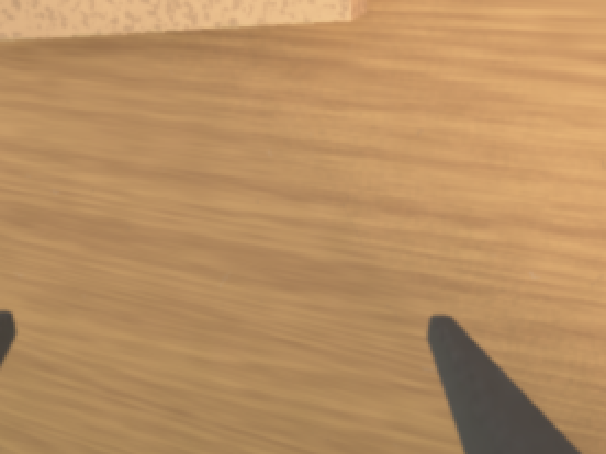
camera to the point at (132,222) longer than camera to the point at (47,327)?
no
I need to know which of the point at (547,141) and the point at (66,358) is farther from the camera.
The point at (66,358) is more distant.
